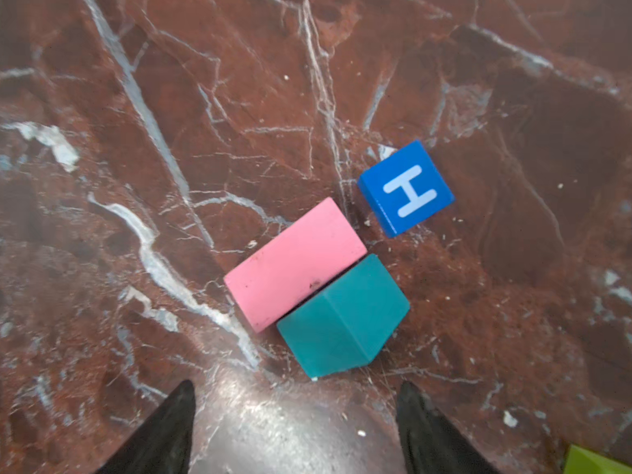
(1) Give the depth of the surface at x=207, y=5 relative to the camera.
Solution: 14.9 cm
(2) Depth reading at the surface at x=14, y=247?
Solution: 14.3 cm
(3) The surface at x=367, y=129 is how far from the camera?
Solution: 14.2 cm
(4) How far is the surface at x=465, y=110 away from the surface at x=367, y=129?
Solution: 4.7 cm
(5) What's the distance from my viewpoint to the surface at x=465, y=110?
Solution: 14.0 cm
(6) distance from camera to the surface at x=534, y=266?
Solution: 13.3 cm
(7) Give the 3D distance separating the surface at x=86, y=453 and the surface at x=534, y=266.
Solution: 23.8 cm
